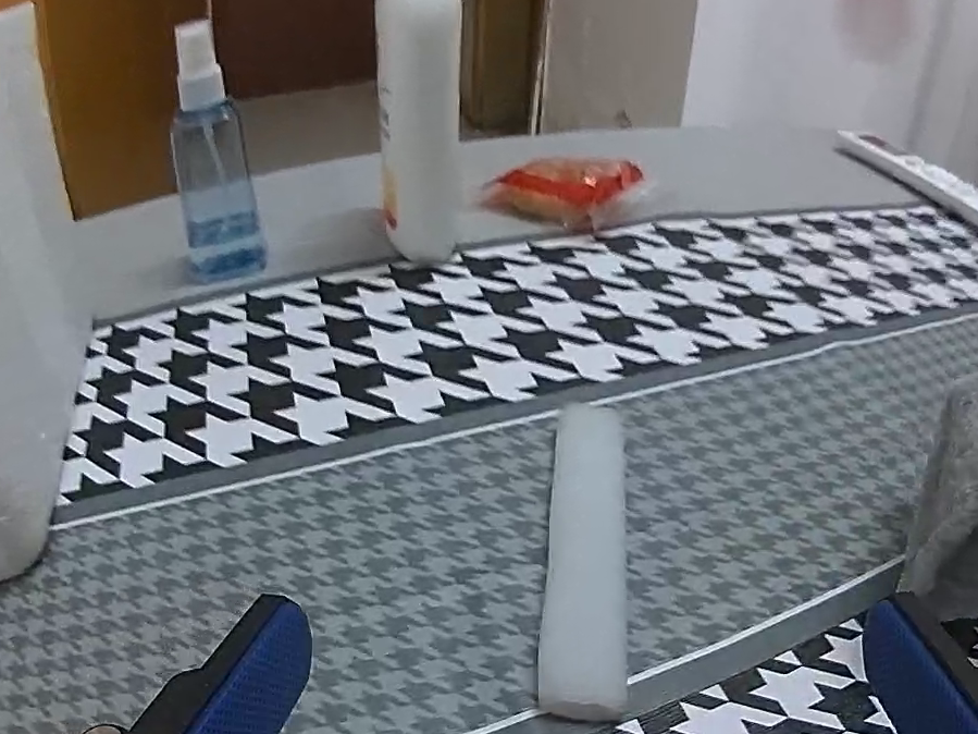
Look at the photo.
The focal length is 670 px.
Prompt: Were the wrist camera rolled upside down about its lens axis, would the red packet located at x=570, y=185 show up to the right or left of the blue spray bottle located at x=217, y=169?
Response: left

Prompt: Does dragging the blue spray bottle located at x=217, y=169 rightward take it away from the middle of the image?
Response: no

